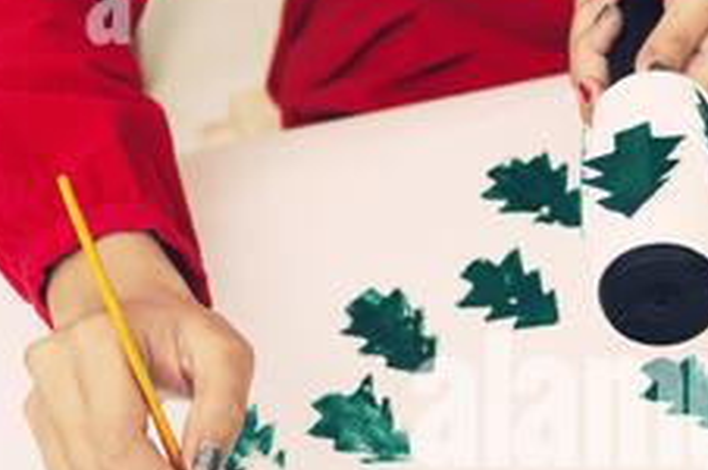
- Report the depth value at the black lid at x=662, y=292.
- About 60.8 cm.
